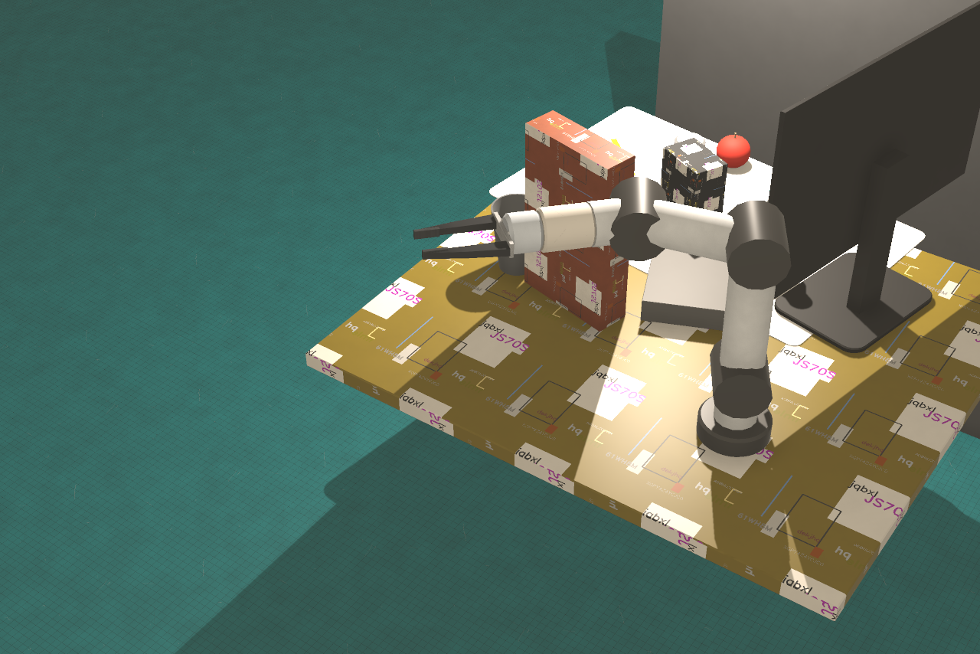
Depth estimate for the monitor near x=871, y=178, please. Give it in feet. No need to be exact.
Answer: 7 feet
How far from the spot at pixel x=922, y=226 is the box near x=574, y=178? Give it in feet. No need to be exact.
Answer: 3 feet
If I'm looking through this camera, how far away is the box near x=574, y=178? Give it in feet. No need to be exact.
Answer: 7 feet
what is distance of the spot at pixel x=660, y=272 to the camera
Give it in feet. No need to be exact.
Answer: 8 feet
Guess how far the spot at pixel x=514, y=220 is from the lens. Give it in feet. No need to be exact.
Answer: 6 feet
Say how far the monitor near x=871, y=178 is from the spot at pixel x=514, y=220. Give it in feet. No need to be exact.
Answer: 2 feet
